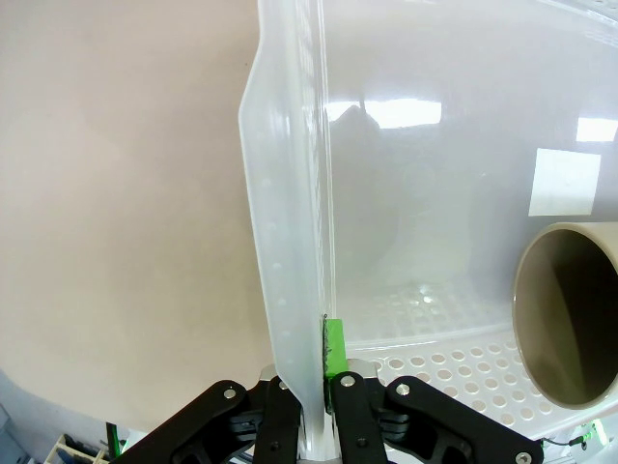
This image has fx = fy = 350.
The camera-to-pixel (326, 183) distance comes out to 18.0 cm.
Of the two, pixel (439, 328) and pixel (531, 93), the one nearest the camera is pixel (531, 93).
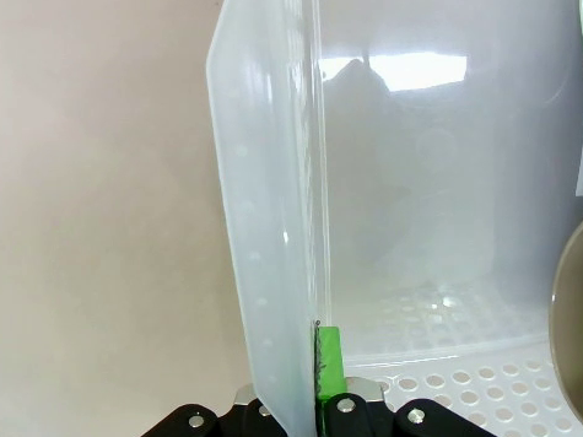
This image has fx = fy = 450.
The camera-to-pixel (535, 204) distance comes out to 17.5 cm.
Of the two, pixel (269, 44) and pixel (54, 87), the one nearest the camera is pixel (269, 44).
